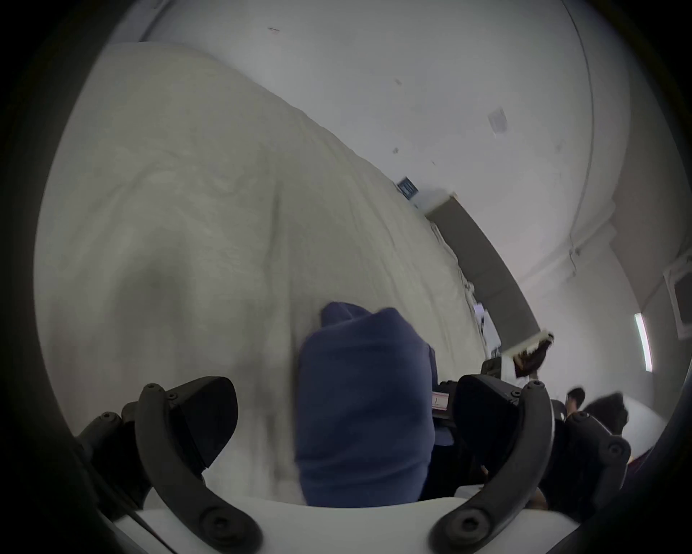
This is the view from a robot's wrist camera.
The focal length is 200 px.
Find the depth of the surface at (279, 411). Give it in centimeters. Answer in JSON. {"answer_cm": 10.8}
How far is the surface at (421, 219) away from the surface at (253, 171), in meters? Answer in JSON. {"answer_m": 1.147}
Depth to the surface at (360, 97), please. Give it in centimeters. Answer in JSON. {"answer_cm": 77.8}
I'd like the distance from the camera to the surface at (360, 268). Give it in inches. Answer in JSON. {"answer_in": 11.4}
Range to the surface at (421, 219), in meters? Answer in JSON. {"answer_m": 1.176}
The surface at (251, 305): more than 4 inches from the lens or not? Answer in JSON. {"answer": true}
